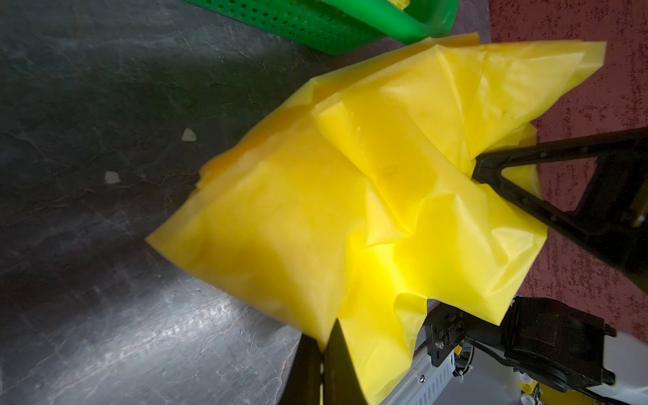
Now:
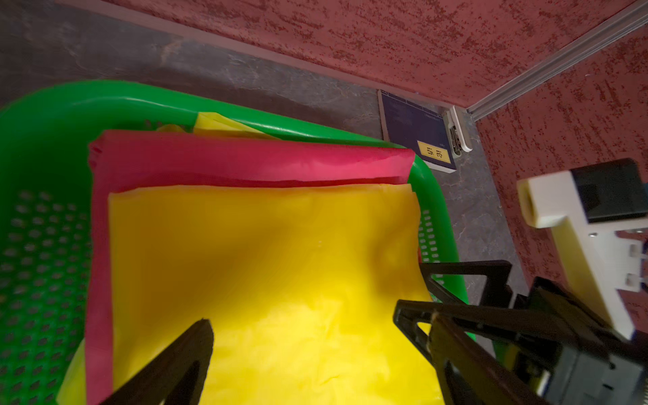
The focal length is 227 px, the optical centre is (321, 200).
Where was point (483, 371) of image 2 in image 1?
on the gripper
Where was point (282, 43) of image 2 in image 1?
out of view
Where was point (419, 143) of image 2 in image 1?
out of view
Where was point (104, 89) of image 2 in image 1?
out of view
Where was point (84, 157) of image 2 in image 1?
out of view
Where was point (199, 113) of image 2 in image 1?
out of view
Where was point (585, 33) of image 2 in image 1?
out of view
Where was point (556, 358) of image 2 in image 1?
moved
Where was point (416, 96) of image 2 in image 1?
out of view
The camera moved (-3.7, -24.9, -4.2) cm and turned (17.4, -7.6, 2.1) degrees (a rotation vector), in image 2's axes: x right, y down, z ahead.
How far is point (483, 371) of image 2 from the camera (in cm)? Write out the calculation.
In image 1: it moves with the camera, so can't triangulate
Estimated depth ≈ 6.6 cm
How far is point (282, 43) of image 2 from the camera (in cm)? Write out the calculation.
In image 1: out of view, so can't triangulate
Estimated depth ≈ 36.1 cm
